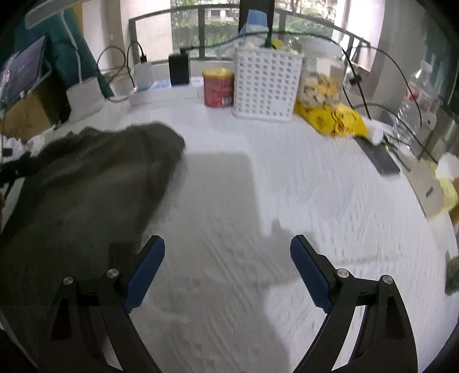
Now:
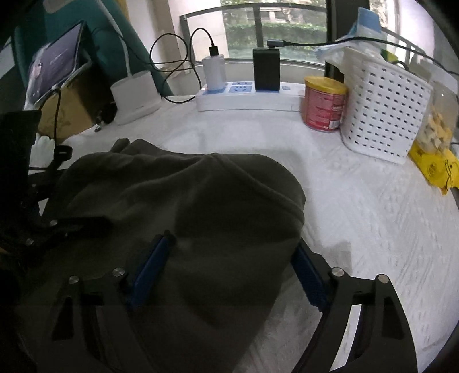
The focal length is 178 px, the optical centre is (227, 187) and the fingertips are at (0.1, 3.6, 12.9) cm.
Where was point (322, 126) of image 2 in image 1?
[216, 103]
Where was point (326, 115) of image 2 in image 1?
[218, 94]
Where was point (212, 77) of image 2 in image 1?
[141, 79]
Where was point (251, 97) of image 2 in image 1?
[168, 91]
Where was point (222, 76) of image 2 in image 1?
[149, 77]
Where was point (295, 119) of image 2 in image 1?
[200, 102]
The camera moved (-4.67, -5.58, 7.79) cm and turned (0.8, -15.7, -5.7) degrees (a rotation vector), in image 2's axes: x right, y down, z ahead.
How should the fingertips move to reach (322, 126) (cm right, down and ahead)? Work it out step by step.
In image 1: (216, 103)
Lens distortion: too large to triangulate
Estimated depth ≈ 18.8 cm
Right of the camera ≈ 11.7 cm
Down from the camera ≈ -7.6 cm
From the fingertips = (right, down, depth) - fingertips = (11.7, -7.6, 18.8) - (0.1, 3.6, 12.9) = (11.6, -11.2, 5.9) cm
Between the fingers? no
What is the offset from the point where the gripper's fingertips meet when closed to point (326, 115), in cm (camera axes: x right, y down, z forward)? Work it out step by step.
In image 1: (218, 94)
Lens distortion: too large to triangulate
Estimated depth ≈ 17.5 cm
Right of the camera ≈ 11.9 cm
Down from the camera ≈ -8.6 cm
From the fingertips = (right, down, depth) - fingertips = (11.9, -8.6, 17.5) - (0.1, 3.6, 12.9) = (11.8, -12.2, 4.6) cm
Between the fingers? no
